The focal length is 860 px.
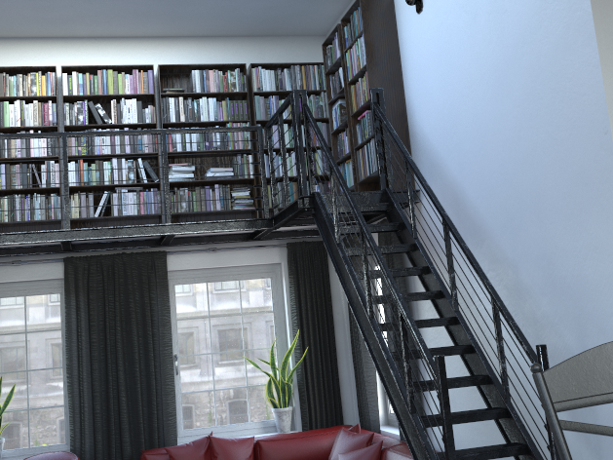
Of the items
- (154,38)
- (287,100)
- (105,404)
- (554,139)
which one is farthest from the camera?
(154,38)

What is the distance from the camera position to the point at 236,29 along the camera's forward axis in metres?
8.48

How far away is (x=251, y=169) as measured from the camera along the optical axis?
8275 mm

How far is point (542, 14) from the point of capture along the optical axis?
4.76 meters

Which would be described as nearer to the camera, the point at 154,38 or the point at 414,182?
the point at 414,182

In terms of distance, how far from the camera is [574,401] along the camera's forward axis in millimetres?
1479

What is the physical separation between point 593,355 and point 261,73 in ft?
23.6

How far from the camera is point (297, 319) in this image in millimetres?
8332

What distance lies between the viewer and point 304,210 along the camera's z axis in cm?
655

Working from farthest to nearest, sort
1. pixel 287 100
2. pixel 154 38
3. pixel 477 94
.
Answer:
pixel 154 38 → pixel 287 100 → pixel 477 94

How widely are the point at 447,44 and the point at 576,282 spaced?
213cm

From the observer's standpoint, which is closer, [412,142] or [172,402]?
[412,142]

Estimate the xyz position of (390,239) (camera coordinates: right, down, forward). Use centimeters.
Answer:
(68, 7, 708)

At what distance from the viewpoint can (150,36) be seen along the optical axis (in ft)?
27.7

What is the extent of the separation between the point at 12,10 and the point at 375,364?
4.63 metres

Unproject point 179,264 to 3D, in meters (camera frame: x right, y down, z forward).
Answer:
(-1.21, 0.33, 8.25)

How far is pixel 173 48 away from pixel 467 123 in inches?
149

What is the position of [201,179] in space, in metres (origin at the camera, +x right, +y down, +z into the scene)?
(-1.03, -0.49, 8.39)

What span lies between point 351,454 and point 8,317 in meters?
3.40

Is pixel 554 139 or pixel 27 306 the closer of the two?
pixel 554 139

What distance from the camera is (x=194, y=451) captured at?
24.7 feet

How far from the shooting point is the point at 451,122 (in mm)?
6028

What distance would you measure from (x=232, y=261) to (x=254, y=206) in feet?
1.91
